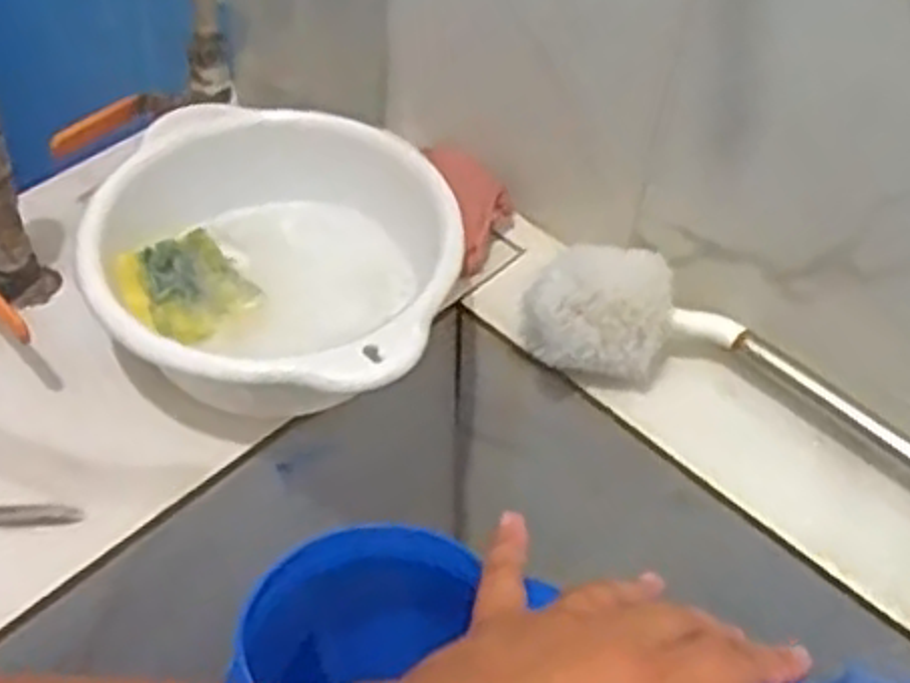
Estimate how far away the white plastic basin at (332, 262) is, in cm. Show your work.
Edges: (75, 259), (463, 259)
Physical size ≈ 21.9 cm
Size in pixels = 463 − 75 = 388 px
Focal length ≈ 1130 px
Depth = focal length × physical size / size in pixels = 1130 × 21.9 / 388 = 63.8 cm
